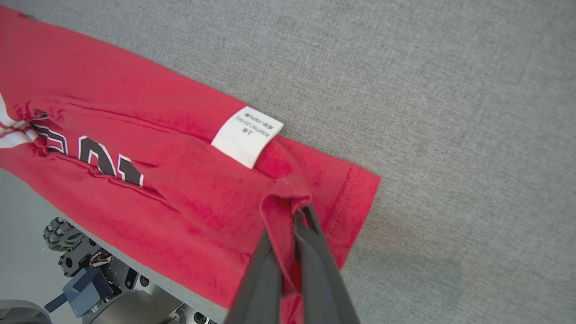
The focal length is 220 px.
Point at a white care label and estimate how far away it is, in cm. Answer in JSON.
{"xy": [247, 135], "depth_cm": 12.6}
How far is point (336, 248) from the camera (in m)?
0.131
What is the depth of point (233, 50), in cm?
13.8
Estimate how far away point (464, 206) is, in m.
0.118
